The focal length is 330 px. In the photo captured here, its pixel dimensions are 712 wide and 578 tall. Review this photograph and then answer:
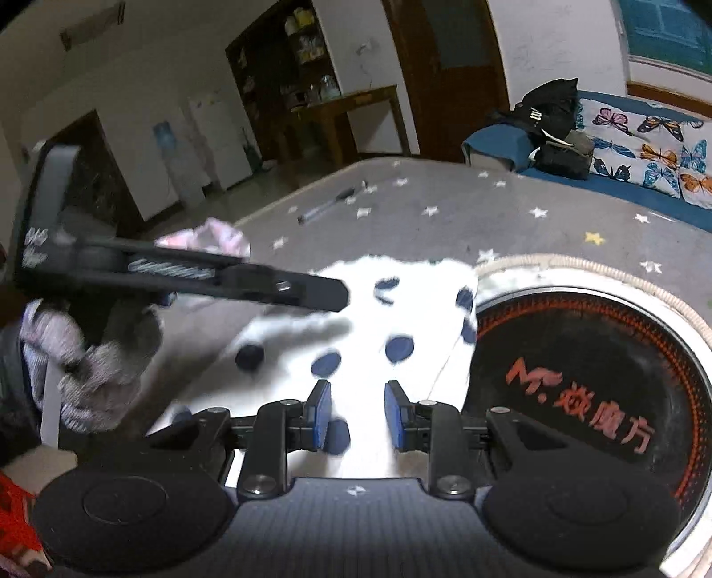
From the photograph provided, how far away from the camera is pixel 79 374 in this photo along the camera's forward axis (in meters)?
0.123

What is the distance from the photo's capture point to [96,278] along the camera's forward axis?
0.103m

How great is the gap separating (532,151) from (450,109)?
1186 mm

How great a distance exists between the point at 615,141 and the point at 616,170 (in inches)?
7.09

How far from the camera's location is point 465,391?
0.172 m

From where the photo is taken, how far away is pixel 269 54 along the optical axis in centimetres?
298.7

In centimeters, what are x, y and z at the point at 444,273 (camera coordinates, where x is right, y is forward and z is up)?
(5.7, 21.2, 2.3)

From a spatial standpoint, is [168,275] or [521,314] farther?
[521,314]

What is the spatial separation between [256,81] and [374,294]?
4.586 meters

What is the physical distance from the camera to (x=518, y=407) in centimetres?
18.4

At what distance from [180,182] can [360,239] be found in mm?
4481

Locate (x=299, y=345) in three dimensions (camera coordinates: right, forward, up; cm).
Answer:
(-3.7, 21.0, -2.4)

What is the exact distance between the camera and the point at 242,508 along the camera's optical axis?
0.050 metres

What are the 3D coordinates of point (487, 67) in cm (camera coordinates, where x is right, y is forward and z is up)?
(84.9, 161.6, 157.7)

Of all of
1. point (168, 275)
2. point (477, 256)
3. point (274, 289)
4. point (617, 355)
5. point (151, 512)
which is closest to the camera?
point (151, 512)

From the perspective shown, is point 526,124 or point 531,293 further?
point 526,124

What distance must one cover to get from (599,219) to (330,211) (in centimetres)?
38.2

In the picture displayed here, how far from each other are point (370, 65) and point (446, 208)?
257.5cm

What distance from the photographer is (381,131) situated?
101.90 inches

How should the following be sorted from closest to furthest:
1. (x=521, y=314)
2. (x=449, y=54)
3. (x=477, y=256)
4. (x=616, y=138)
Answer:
(x=521, y=314)
(x=477, y=256)
(x=616, y=138)
(x=449, y=54)

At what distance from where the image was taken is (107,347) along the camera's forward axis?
13.4 cm

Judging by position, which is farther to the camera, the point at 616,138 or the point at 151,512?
the point at 616,138

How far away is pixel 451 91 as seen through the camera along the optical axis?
1939mm
